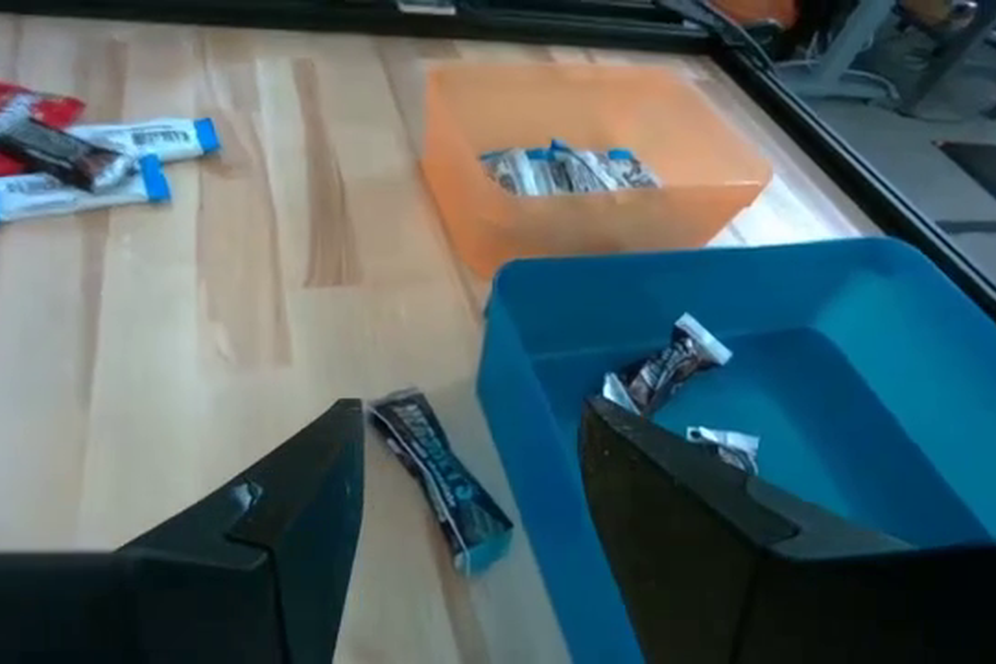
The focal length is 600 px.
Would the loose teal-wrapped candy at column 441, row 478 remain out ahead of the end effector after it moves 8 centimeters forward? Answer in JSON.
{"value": true}

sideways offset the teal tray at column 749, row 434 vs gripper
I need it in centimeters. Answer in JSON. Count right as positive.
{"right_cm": 15}

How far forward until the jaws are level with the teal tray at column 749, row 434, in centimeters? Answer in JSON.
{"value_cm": 17}

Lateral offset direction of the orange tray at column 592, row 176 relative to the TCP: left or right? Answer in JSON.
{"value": "right"}

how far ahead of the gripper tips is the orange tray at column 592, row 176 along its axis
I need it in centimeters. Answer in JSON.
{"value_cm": 30}

